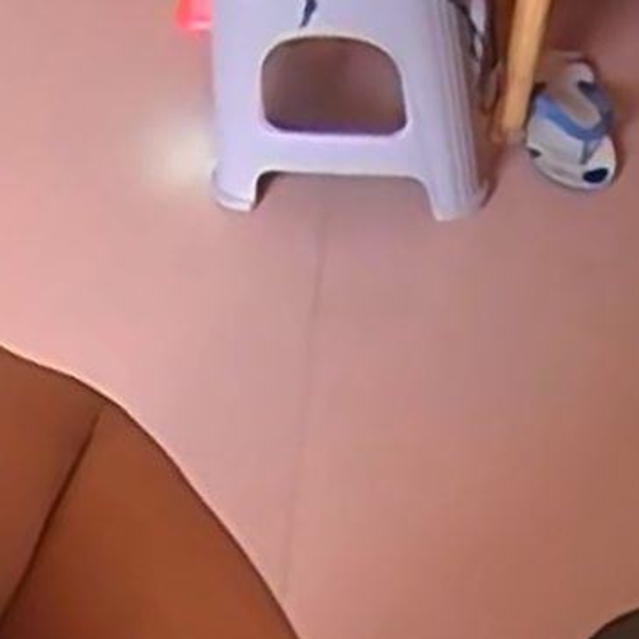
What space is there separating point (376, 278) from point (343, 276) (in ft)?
0.124

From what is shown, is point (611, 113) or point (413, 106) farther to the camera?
point (611, 113)

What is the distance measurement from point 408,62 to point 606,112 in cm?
32.3

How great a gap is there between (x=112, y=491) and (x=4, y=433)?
3.4 cm

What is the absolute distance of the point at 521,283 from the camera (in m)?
1.489

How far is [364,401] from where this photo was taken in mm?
1510

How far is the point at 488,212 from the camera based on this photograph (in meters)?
1.516

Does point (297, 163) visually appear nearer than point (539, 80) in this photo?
Yes

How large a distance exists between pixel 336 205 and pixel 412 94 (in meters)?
0.179

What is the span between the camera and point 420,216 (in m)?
1.502

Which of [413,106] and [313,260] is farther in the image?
[313,260]

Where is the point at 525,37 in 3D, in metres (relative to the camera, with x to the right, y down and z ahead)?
(0.234, -0.321, 1.501)

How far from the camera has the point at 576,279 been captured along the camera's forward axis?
4.861 feet

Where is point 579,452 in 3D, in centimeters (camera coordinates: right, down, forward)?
(28.9, 14.7, 148.0)

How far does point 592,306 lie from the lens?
147.6 cm

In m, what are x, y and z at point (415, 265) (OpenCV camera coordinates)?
(0.108, -0.061, 1.493)

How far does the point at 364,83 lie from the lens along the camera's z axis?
1.581 metres

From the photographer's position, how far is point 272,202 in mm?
1494

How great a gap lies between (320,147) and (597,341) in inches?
14.63

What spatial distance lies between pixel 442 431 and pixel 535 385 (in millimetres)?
116

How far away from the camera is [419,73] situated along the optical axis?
132.2 cm
